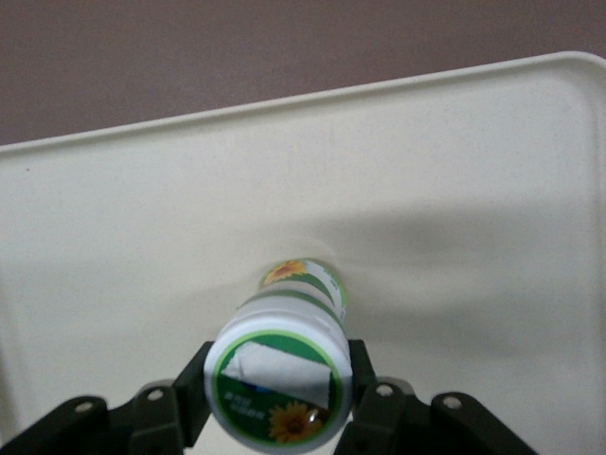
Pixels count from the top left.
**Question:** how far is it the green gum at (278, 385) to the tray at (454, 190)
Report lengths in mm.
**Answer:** approx. 141 mm

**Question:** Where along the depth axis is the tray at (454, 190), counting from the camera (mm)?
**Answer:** approx. 200 mm

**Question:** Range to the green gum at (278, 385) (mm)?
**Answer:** approx. 117 mm

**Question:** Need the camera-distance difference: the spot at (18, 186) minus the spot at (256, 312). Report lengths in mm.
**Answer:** approx. 95 mm

